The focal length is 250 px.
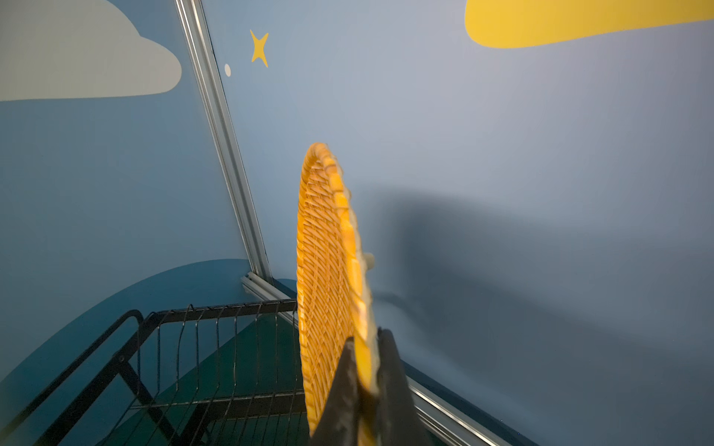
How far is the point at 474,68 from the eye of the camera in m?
0.223

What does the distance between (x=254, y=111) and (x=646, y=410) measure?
0.609 m

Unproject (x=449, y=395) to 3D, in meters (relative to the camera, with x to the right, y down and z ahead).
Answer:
(0.137, 0.273, 0.380)

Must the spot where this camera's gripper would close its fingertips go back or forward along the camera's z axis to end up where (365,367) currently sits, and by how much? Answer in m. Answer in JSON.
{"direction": "back", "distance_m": 0.022}

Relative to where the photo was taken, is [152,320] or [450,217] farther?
[152,320]

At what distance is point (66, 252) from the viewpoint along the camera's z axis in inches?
15.52

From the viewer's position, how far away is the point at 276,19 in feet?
1.139

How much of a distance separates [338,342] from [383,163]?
8.35 inches

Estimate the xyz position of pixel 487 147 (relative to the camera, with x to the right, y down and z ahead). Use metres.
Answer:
(0.122, -0.050, 0.239)

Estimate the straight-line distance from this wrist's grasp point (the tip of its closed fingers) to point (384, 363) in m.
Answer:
0.025

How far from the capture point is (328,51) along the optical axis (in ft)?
1.014

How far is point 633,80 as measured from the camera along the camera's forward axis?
0.171m

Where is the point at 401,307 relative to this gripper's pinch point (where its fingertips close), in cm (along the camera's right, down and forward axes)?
(6.5, 9.8, 29.1)

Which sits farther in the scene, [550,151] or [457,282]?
[457,282]

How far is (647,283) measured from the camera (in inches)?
8.02

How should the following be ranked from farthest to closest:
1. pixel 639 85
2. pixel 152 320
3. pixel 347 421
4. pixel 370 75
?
pixel 152 320, pixel 370 75, pixel 639 85, pixel 347 421

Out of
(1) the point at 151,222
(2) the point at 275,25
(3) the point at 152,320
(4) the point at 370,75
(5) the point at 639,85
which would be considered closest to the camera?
(5) the point at 639,85

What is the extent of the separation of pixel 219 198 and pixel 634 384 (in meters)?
0.672

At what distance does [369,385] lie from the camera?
68 mm

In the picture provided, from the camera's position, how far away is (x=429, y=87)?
251 mm

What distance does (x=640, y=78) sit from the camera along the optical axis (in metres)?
0.169

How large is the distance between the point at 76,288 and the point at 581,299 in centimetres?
69.4

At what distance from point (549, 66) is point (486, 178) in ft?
0.316

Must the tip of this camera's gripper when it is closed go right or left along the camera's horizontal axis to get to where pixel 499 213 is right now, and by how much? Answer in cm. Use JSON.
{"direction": "right", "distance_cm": 14.3}

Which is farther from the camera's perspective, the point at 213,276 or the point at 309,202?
the point at 213,276

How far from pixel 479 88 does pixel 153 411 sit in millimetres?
500

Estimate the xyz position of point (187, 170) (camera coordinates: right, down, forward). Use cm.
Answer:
(-34.4, -6.3, 50.2)
